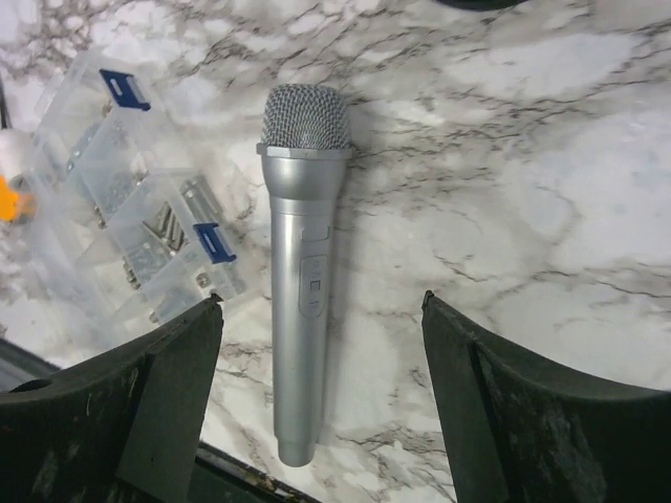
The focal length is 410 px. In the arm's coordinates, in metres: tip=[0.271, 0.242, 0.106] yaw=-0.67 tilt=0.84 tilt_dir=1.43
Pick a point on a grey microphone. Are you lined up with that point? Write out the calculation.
Grey microphone: at (304, 149)
Where the gripper would land, going straight down: (410, 263)
Offset right in the image ≈ -0.037 m
Offset up in the image ≈ 0.060 m
Image right, in the arm's axes = (cos(yaw), sin(yaw)) = (cos(-0.67), sin(-0.67)) = (0.784, -0.621)
Image up, in the arm's axes = (-sin(yaw), cos(yaw)) = (0.621, 0.784)
Move = offset right · image right + offset up · image up = -0.037 · (0.784, -0.621) + 0.060 · (0.621, 0.784) = (0.008, 0.070) m
Target = tip + move = (0.271, 0.242) + (0.008, 0.070) = (0.279, 0.312) m
Length of the move = √(0.008² + 0.070²) = 0.070 m
Lined up (within 0.02 m)? 0.070 ≥ 0.02, so no
